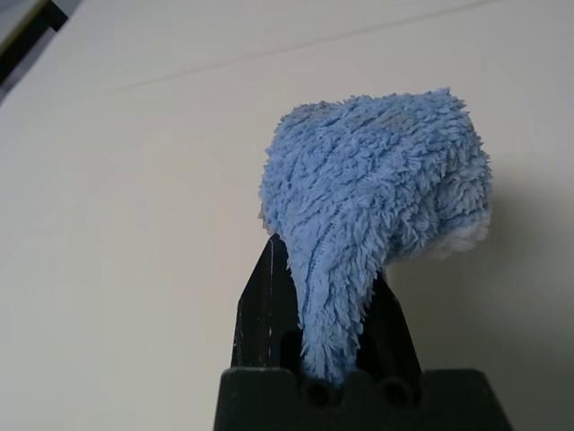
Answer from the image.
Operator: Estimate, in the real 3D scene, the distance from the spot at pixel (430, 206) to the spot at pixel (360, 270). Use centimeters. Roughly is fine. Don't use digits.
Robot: three centimetres
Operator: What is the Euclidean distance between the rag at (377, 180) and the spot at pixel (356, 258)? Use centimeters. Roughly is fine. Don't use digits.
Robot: two centimetres
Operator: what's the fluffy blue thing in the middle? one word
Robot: cloth
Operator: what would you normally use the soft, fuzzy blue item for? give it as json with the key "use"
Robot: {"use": "wiping and cleaning surfaces"}
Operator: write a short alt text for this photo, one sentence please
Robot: a black gripper holds up a fluffy blue cloth over a pale surface.
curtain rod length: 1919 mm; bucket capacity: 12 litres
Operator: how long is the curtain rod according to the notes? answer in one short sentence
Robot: the curtain rod is 1919 mm long.
